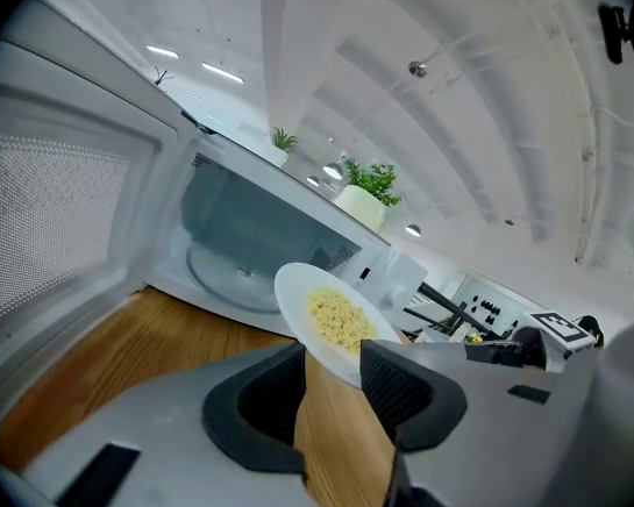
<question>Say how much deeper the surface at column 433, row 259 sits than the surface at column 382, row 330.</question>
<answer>5077 millimetres</answer>
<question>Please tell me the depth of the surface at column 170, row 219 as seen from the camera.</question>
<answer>209 millimetres</answer>
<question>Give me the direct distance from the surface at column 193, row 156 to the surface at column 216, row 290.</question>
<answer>195 millimetres</answer>
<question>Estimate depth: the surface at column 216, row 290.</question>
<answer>258 millimetres</answer>
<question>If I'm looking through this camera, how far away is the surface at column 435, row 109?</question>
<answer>2072 millimetres</answer>
